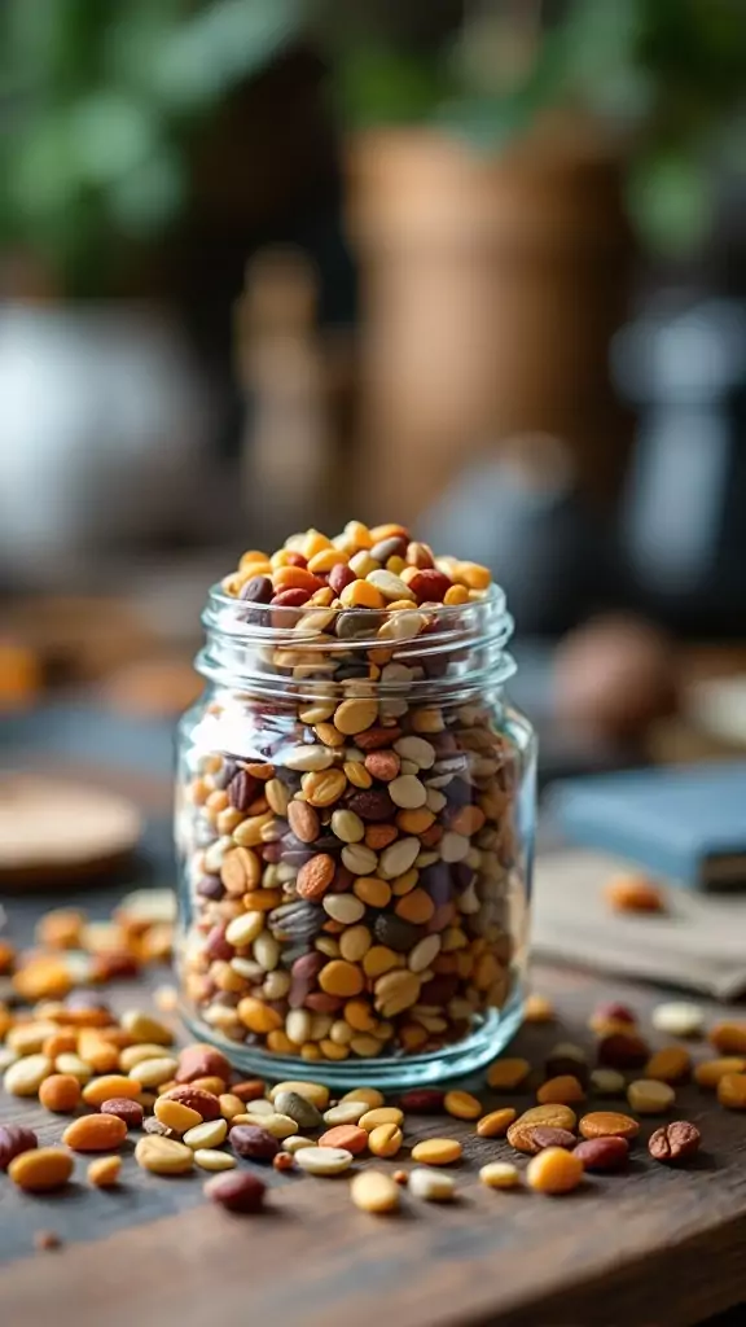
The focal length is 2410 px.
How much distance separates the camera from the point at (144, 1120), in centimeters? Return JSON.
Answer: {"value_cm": 46.7}
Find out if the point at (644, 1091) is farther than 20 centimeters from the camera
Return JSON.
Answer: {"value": true}
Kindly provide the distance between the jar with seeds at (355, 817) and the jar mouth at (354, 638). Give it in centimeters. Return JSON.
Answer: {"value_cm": 3.5}
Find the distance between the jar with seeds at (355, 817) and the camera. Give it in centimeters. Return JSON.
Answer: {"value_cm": 46.8}
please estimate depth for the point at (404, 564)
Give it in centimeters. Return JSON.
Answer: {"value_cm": 48.9}
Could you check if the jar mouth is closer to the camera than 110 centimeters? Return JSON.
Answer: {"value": true}
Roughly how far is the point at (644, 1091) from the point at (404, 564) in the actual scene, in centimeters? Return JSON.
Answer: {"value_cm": 11.5}
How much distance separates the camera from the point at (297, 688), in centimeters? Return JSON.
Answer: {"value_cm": 47.7}
